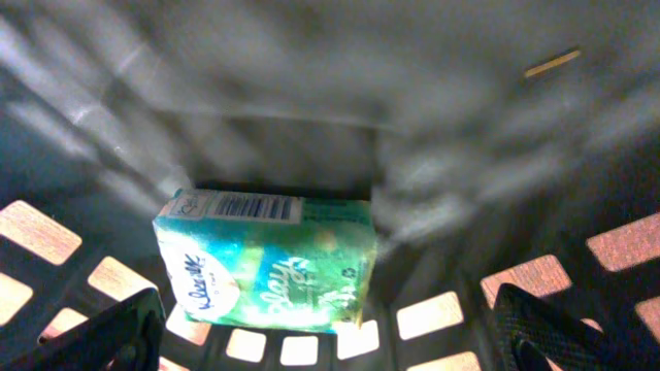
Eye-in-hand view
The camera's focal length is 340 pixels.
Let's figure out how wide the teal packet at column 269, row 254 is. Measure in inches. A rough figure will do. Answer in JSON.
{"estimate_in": 2}
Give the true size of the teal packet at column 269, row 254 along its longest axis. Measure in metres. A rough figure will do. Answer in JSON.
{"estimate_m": 0.08}
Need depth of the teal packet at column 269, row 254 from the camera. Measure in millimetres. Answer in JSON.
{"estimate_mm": 115}
